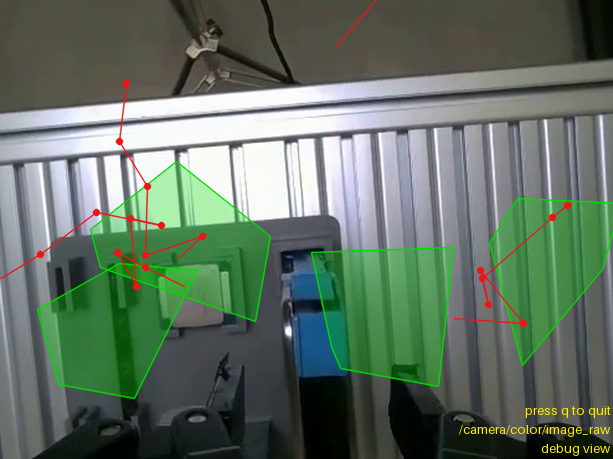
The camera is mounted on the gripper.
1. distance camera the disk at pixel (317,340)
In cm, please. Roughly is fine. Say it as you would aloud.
twenty centimetres
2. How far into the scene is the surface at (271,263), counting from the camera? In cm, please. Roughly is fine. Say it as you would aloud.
thirty-four centimetres
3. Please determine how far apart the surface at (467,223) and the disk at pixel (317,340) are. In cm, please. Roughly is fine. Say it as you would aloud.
twenty centimetres
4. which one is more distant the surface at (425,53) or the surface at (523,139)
the surface at (425,53)
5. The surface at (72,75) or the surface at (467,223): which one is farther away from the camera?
the surface at (72,75)
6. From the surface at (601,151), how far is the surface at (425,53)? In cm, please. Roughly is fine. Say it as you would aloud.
eighty-eight centimetres
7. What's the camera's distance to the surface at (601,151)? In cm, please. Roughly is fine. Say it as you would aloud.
thirty-six centimetres
